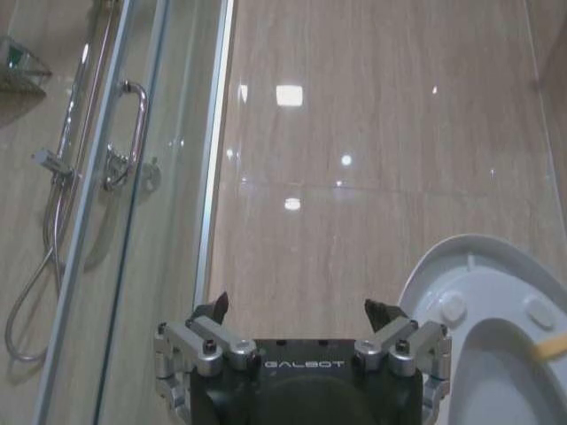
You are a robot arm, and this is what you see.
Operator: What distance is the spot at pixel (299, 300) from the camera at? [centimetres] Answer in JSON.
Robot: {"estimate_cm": 68.4}
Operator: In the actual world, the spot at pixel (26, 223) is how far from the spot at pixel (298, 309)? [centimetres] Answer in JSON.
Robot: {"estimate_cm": 89.3}
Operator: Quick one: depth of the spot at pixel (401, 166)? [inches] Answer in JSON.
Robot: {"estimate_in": 33.0}
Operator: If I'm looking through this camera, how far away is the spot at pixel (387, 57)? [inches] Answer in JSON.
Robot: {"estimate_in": 38.8}
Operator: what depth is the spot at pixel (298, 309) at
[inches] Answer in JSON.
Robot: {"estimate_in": 26.6}
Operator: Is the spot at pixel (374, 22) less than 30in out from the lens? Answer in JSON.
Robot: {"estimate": false}
